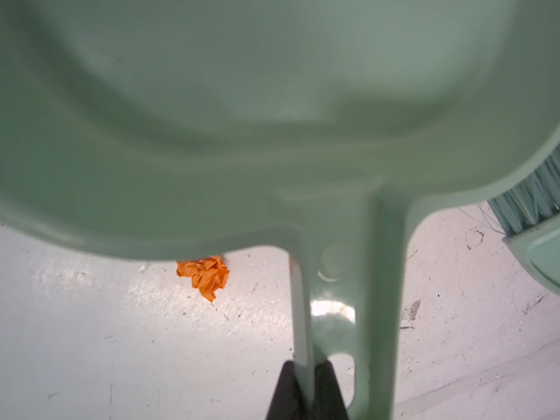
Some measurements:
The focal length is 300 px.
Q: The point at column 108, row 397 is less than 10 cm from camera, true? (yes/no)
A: no
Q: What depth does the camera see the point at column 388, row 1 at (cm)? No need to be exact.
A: around 8 cm
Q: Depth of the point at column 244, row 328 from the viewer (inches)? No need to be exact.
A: around 8 in
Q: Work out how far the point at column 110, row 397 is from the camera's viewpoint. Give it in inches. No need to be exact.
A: around 8 in
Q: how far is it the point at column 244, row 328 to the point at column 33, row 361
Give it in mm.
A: around 116 mm
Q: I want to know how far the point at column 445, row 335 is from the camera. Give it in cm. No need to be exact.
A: around 28 cm
